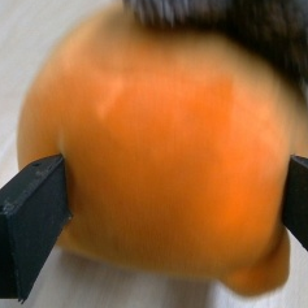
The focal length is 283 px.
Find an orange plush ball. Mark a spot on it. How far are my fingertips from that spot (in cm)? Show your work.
Where the fingertips would meet: pixel (172, 170), depth ≈ 11.4 cm
Orange plush ball: pixel (165, 146), depth ≈ 7.4 cm
Forward = object depth − fingertip depth = 7.4 − 11.4 = -4.0 cm
Right of the fingertips ≈ -0.5 cm
Down from the fingertips ≈ -0.9 cm
Distance = √(forward² + right² + down²) = √((-4.0)² + (-0.5)² + (-0.9)²) = 4.1 cm
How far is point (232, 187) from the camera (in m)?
0.076
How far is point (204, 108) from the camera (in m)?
0.073
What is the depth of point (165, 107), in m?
0.073
